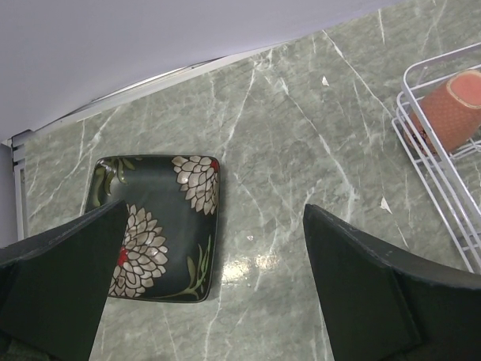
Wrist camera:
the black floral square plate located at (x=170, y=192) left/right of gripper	Left.
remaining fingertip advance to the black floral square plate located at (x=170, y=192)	17.7 cm.
